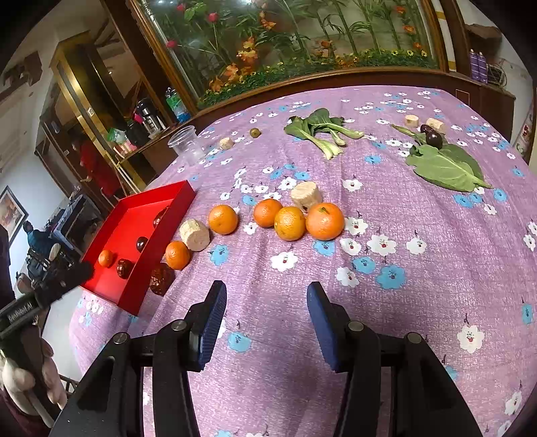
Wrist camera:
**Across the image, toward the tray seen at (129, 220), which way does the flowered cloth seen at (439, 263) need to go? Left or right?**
Left.

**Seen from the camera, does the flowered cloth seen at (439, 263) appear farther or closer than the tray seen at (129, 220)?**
Closer.

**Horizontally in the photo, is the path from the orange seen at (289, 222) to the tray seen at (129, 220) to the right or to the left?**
Left.

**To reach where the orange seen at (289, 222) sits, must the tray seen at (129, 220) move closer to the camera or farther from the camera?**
Closer.

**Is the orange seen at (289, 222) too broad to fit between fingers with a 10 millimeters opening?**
Yes.

